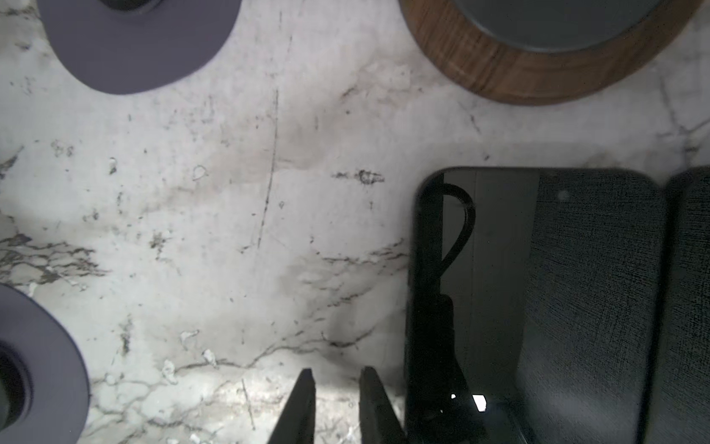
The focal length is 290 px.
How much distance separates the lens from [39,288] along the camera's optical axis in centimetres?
10.9

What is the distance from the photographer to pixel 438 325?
0.314ft

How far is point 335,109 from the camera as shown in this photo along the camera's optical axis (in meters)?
0.10

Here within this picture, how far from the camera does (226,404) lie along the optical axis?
109mm

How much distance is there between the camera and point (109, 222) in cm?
10.6

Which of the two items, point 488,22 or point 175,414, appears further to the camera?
point 175,414

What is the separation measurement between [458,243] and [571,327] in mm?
43

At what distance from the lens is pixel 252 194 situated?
10.3 centimetres

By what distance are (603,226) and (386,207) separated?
6.5 centimetres

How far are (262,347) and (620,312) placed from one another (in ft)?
0.39

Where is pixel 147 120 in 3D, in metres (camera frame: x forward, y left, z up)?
(0.103, 0.079, 0.036)

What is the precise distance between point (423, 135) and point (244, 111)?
65 mm

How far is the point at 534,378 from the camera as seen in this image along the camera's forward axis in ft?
0.32

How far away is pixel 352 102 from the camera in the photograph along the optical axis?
0.328ft

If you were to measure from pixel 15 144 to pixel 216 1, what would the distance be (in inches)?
3.90

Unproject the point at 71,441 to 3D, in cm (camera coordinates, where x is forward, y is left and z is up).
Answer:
(11.2, 12.1, -8.8)

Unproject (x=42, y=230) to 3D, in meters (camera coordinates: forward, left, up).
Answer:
(0.107, 0.129, -0.003)

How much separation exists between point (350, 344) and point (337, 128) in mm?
73

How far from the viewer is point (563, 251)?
0.09m
